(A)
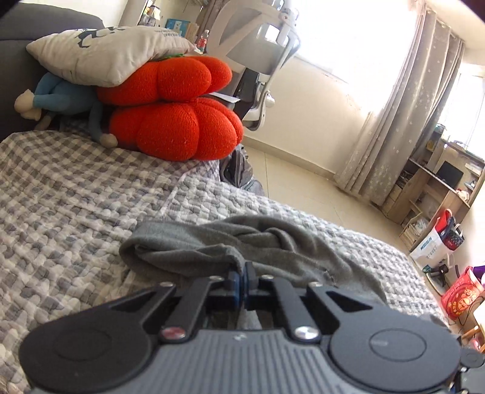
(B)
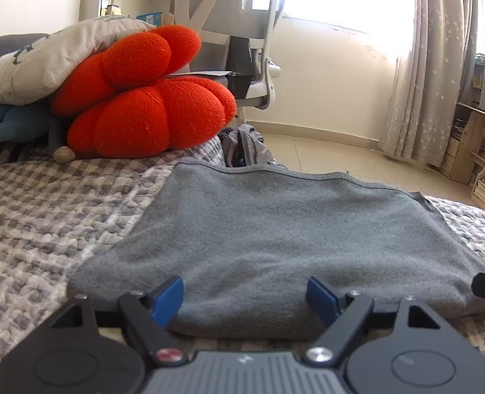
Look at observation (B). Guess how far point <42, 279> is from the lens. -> 16.7 cm.
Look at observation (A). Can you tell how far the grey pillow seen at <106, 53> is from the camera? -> 32.3 cm or so.
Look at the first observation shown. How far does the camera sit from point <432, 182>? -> I'd say 178.5 cm.
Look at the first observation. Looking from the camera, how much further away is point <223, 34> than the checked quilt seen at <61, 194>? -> It's 45.6 cm deeper.
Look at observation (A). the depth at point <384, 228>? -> Maybe 185.2 cm.
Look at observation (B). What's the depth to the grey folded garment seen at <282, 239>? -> Estimated at 22.1 cm.
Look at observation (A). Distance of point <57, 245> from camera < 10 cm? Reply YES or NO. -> NO
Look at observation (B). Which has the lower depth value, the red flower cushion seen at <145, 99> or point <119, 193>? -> Point <119, 193> is closer to the camera.
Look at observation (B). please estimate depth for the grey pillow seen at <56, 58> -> Roughly 30.9 cm.
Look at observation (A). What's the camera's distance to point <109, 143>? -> Maybe 40.3 cm.
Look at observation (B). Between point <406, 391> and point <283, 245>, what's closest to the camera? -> Point <406, 391> is closer.
